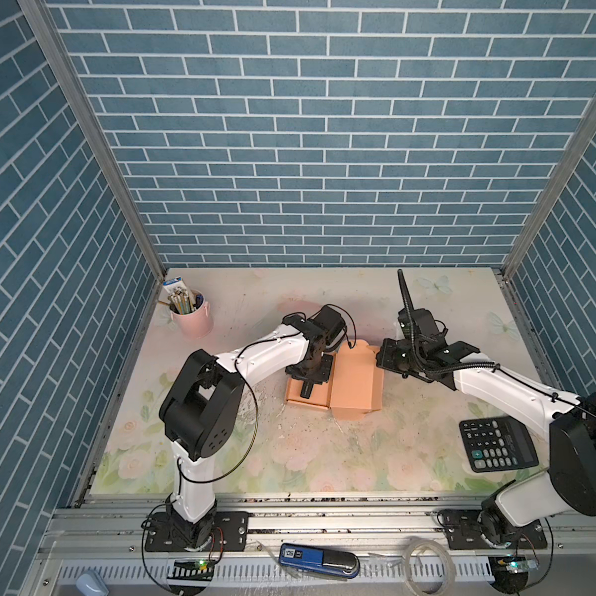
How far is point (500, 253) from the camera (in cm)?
122.6
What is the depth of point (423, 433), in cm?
88.7
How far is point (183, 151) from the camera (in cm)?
94.8
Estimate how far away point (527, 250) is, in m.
1.177
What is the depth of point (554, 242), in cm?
104.3
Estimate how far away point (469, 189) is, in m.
1.042
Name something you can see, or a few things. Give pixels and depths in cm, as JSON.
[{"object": "blue handheld device", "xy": [294, 556], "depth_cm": 69.2}]
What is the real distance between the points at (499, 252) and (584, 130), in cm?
41.7
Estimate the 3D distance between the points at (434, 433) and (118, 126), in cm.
107.7
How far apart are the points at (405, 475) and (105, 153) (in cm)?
106.8
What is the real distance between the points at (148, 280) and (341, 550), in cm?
96.3
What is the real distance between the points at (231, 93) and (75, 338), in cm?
67.0
